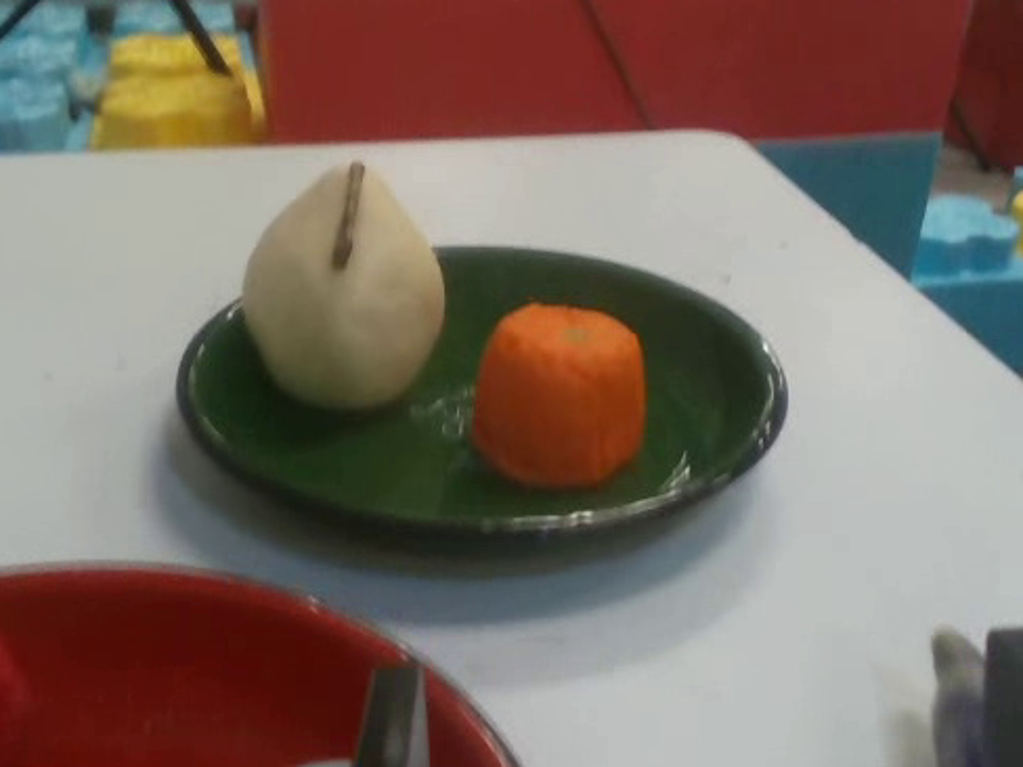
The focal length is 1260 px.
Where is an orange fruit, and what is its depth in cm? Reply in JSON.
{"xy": [560, 397], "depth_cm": 43.9}
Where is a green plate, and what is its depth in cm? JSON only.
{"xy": [715, 415], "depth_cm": 48.5}
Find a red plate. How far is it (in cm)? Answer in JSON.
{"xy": [189, 696], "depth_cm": 34.9}
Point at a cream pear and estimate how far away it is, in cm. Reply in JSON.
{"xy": [342, 290], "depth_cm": 45.7}
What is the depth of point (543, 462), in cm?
45.2
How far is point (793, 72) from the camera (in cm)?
108.9
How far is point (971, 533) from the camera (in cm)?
44.9
